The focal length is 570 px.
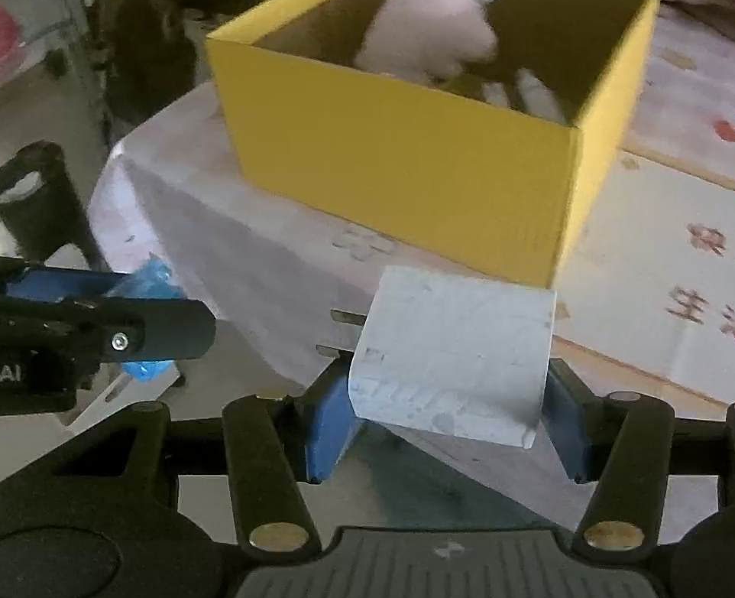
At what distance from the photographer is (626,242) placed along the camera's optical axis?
339 mm

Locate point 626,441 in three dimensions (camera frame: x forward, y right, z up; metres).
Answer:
(0.077, 0.038, -0.022)

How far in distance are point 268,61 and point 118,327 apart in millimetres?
214

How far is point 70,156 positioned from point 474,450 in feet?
5.786

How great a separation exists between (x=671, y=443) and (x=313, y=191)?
0.315 meters

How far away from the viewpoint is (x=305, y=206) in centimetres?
38.5

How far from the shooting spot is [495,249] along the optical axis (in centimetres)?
31.3

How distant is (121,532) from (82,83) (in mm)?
1279

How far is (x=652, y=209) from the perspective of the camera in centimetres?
35.4

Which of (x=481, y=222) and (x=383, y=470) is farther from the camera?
(x=383, y=470)

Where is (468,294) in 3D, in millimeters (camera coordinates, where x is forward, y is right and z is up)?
(142, 25, 1)

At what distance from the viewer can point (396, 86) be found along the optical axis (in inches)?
10.41

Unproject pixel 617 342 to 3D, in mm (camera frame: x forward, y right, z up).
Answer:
(295, 138, -26)

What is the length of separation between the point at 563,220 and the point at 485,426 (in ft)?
0.572

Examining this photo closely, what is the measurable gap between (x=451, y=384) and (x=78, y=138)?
200.1 cm

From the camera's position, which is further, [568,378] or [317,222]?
[317,222]

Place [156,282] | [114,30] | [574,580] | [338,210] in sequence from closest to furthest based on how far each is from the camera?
[574,580], [156,282], [338,210], [114,30]

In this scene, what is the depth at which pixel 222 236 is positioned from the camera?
414 mm

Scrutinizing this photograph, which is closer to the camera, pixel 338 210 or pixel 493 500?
pixel 338 210

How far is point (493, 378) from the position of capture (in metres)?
0.127

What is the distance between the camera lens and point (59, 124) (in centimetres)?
185.8

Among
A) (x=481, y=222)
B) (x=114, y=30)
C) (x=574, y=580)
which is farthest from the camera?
(x=114, y=30)

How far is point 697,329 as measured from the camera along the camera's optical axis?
292 millimetres
